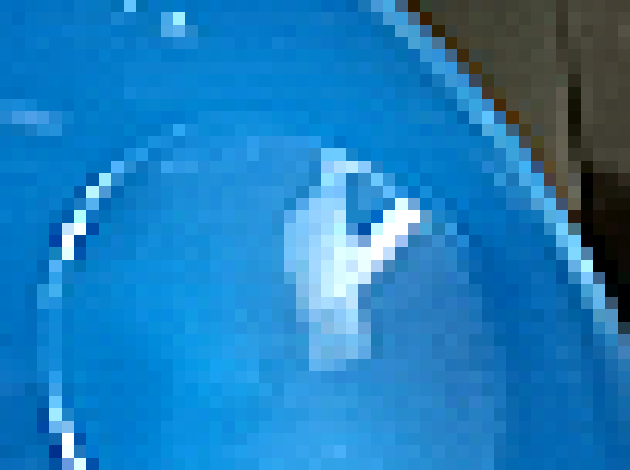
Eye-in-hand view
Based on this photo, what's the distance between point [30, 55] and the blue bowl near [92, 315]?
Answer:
5.0 centimetres
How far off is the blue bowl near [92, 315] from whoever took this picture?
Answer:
20.6 centimetres
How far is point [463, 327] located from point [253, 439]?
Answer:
4.7 centimetres
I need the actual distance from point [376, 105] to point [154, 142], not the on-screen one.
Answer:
4.9 centimetres
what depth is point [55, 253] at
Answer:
20.5 centimetres
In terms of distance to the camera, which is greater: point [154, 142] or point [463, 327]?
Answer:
point [154, 142]
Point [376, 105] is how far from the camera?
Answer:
16.1 centimetres
